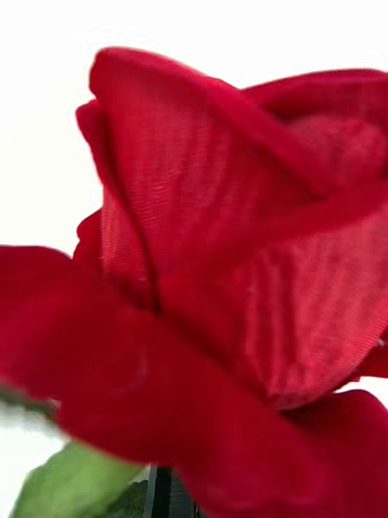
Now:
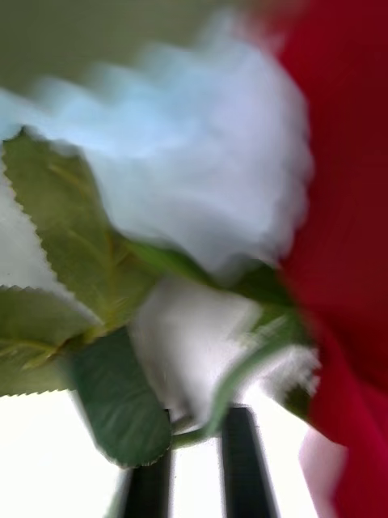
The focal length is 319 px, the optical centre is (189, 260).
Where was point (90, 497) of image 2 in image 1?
out of view
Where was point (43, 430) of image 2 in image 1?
out of view
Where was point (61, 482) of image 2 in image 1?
out of view
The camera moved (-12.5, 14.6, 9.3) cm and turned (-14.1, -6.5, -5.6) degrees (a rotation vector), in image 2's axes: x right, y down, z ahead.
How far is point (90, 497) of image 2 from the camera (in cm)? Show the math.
Same point in image 1: out of view, so can't triangulate
Estimated depth ≈ 12.1 cm
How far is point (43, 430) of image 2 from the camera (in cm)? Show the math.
Same point in image 1: out of view, so can't triangulate
Estimated depth ≈ 10.7 cm
